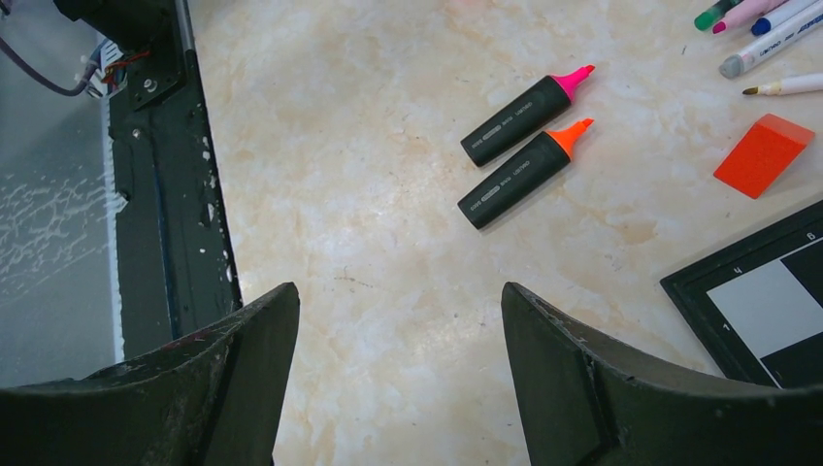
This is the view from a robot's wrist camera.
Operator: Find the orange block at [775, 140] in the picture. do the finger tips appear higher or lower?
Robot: Lower.
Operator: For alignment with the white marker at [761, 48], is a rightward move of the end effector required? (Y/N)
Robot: Y.
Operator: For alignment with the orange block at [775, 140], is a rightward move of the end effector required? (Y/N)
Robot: Y.
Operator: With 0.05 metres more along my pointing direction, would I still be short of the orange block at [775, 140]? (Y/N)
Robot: Y.
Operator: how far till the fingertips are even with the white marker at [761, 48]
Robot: 159 millimetres.
